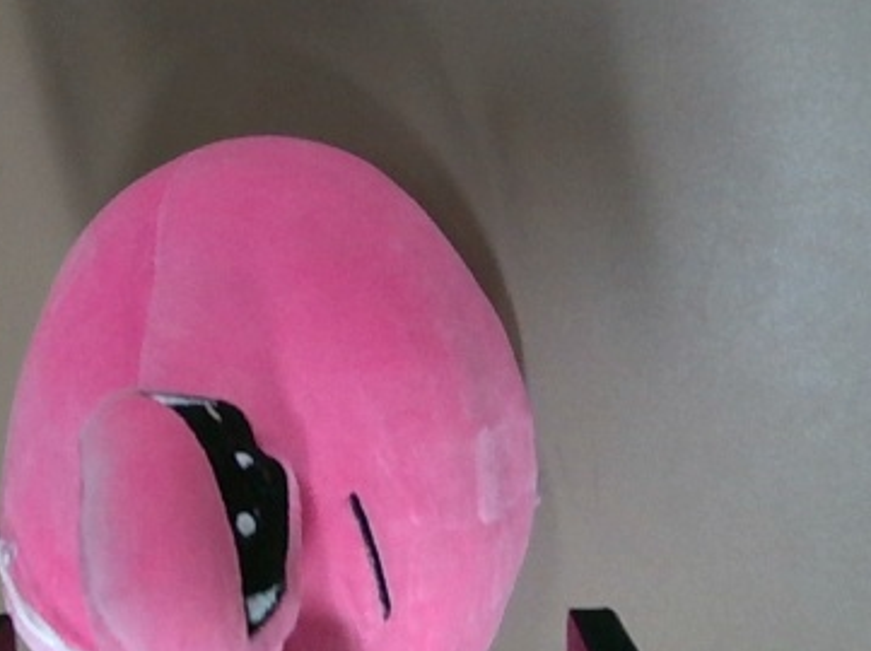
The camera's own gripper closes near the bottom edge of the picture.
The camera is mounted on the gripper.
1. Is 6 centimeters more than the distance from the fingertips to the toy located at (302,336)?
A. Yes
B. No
B
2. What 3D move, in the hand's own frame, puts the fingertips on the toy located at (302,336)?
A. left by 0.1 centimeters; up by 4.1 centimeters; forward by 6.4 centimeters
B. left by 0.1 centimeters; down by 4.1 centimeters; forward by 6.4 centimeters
A
